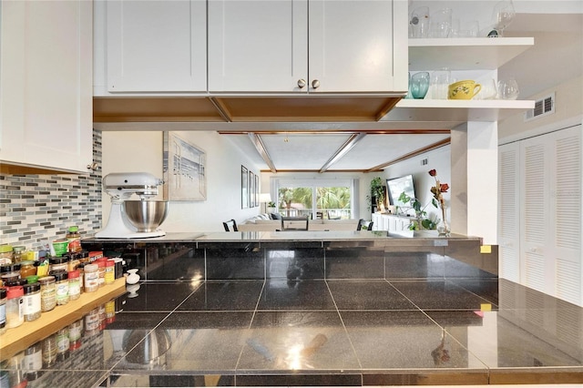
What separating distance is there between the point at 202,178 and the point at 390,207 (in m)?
5.82

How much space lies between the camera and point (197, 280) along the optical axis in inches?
51.4

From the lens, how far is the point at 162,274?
1.31 metres

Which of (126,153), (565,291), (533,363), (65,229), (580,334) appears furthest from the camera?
(565,291)

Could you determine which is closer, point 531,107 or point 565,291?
point 531,107

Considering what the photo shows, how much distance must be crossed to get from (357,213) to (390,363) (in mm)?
8617

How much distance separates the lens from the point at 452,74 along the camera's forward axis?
4.58 feet

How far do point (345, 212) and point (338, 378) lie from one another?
8857 mm

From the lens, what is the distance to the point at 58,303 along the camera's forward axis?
35.5 inches

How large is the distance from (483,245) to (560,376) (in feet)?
2.47

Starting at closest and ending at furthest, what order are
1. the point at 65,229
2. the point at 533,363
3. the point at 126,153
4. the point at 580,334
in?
the point at 533,363
the point at 580,334
the point at 65,229
the point at 126,153

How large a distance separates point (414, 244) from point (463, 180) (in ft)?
1.52

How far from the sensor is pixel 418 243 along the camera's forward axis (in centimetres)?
130

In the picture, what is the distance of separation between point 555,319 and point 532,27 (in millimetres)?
1525

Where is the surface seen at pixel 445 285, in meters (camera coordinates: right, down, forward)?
(0.74, 0.44, 1.23)

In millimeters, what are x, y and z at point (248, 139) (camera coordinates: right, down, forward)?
(-731, -916, 4359)

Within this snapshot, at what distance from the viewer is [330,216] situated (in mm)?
9305

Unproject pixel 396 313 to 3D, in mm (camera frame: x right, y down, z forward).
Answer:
(383, 436, 939)

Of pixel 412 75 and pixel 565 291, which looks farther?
pixel 565 291

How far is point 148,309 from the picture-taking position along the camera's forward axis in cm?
99

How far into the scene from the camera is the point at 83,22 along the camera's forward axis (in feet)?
3.27

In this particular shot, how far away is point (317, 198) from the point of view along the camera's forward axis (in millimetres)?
9242

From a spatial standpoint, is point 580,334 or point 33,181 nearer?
point 580,334
